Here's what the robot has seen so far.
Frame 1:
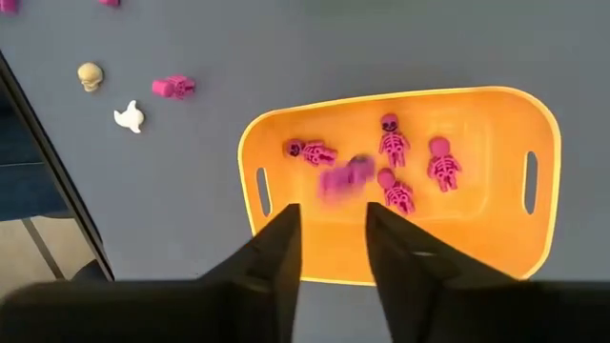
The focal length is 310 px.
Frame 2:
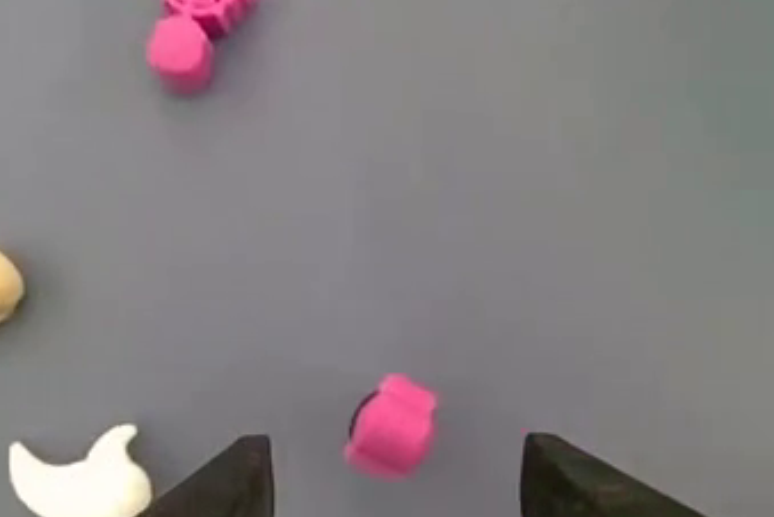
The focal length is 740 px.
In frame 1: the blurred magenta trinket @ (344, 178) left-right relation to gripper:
Right
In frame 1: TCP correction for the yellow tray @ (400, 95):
Right: 1.6 inches / up: 1.4 inches
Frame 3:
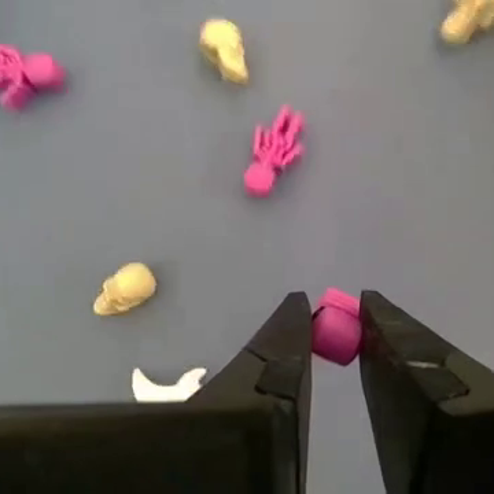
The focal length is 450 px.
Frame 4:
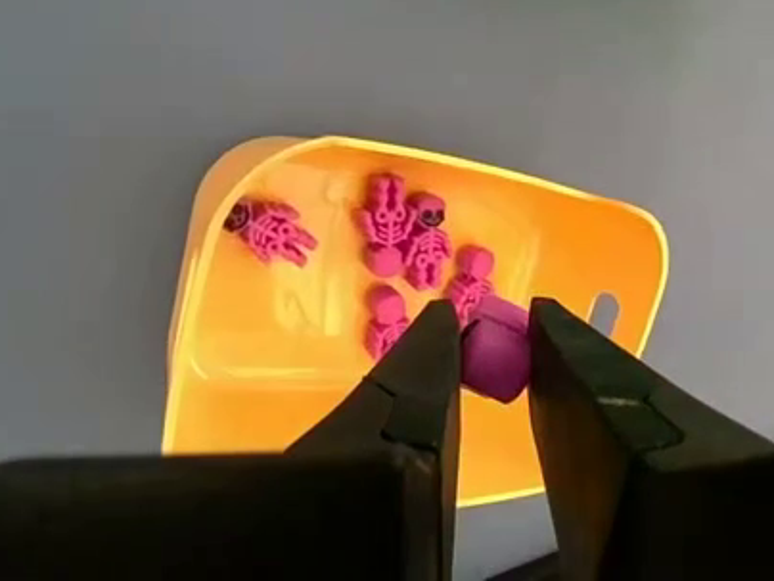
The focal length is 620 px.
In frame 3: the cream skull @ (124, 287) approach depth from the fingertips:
1.9 inches
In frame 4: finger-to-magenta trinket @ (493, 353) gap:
0.5 inches
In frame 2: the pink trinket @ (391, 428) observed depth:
4.6 inches
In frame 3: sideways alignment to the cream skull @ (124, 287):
Left: 2.7 inches
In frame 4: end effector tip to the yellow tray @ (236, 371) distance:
4.8 inches
